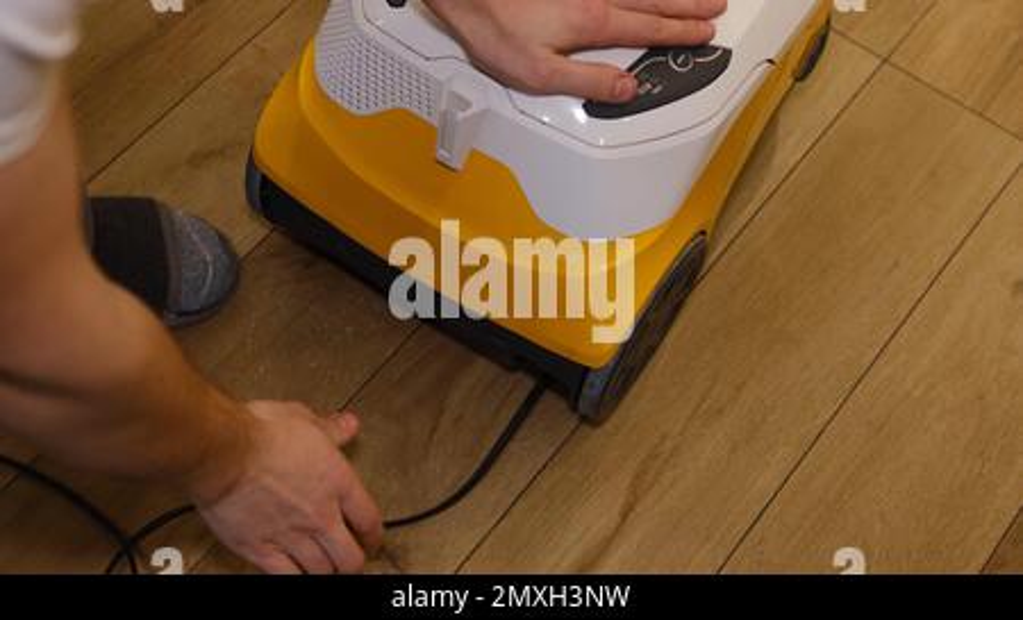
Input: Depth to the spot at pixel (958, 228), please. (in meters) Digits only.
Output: 1.737
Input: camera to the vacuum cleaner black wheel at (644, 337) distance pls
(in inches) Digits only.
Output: 61.6
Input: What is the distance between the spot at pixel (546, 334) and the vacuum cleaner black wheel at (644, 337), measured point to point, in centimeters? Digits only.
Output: 9.7
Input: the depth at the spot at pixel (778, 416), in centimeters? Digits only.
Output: 165.0
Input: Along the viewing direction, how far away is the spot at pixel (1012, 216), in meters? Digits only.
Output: 1.744
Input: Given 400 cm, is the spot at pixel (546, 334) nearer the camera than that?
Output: Yes
